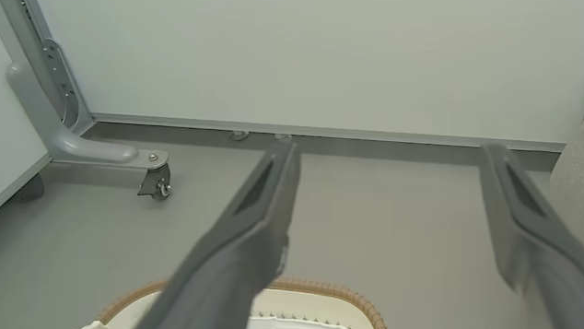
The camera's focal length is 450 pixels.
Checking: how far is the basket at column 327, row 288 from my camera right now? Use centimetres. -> Roughly 48 centimetres
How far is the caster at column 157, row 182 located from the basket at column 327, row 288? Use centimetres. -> Roughly 45 centimetres
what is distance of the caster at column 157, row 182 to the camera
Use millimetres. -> Roughly 830 millimetres
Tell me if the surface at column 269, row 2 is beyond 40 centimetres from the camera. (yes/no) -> Yes
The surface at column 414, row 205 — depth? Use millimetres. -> Roughly 749 millimetres
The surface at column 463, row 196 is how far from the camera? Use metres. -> Roughly 0.75 metres
